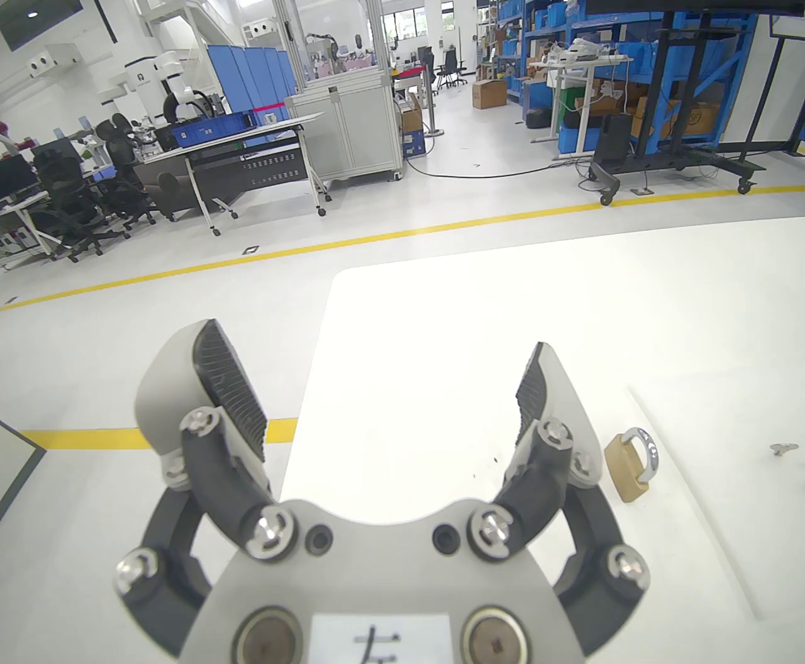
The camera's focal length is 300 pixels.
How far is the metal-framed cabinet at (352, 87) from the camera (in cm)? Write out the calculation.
Actual size ~ 86.9 cm
Opposite edges: (295, 94), (391, 83)
Apparent size = sqrt((391 - 295)**2 + (94 - 83)**2) = 97 px
Depth = focal length * actual size / apparent size = 300 * 86.9 / 97 = 268.8 cm
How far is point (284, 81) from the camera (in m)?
4.80
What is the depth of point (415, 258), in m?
1.95
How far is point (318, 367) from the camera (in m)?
0.39
